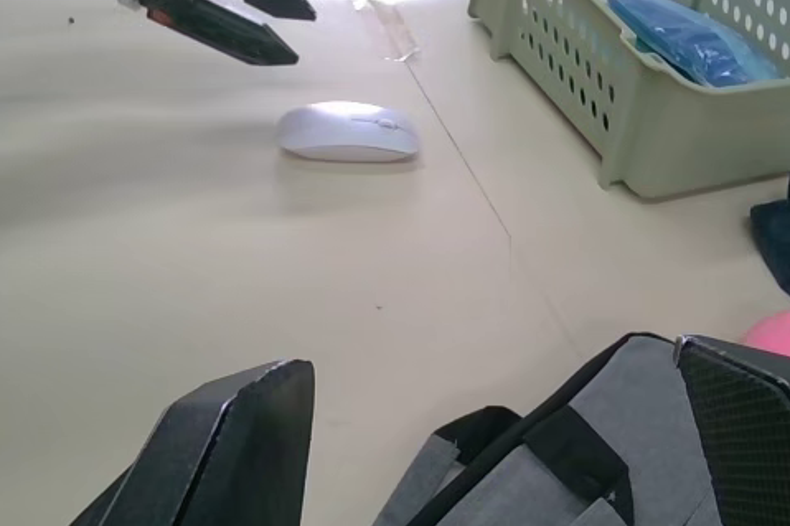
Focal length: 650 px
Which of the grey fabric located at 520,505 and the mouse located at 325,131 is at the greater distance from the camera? I think the mouse.
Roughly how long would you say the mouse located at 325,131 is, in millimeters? My estimate is 106 millimeters.
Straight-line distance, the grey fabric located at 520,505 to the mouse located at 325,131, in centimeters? I get 32.7 centimeters.
